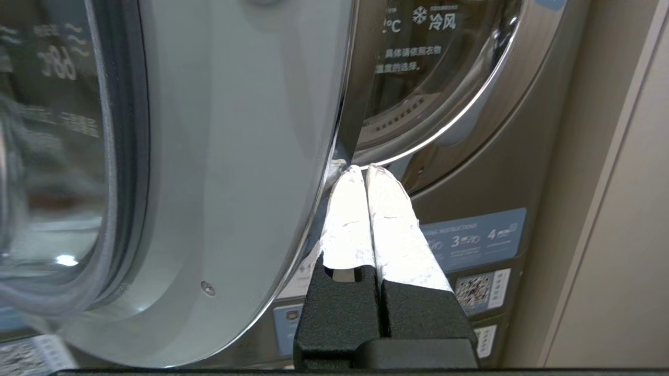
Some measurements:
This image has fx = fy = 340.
Along the camera's viewing axis, the spot at pixel (x=520, y=349) is 0.661 metres out.
